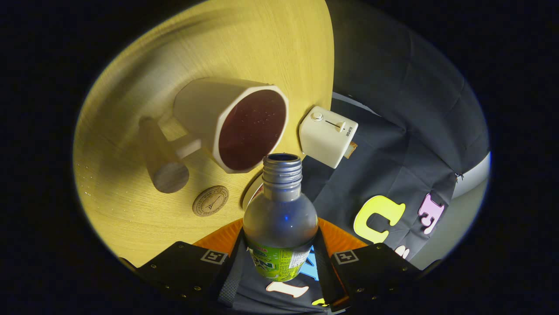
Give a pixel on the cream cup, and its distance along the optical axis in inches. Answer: [205, 109], 3 inches
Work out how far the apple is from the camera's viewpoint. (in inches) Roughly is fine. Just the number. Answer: Not in the image.
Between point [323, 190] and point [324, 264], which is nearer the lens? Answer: point [324, 264]
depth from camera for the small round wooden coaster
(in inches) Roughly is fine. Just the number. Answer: 9
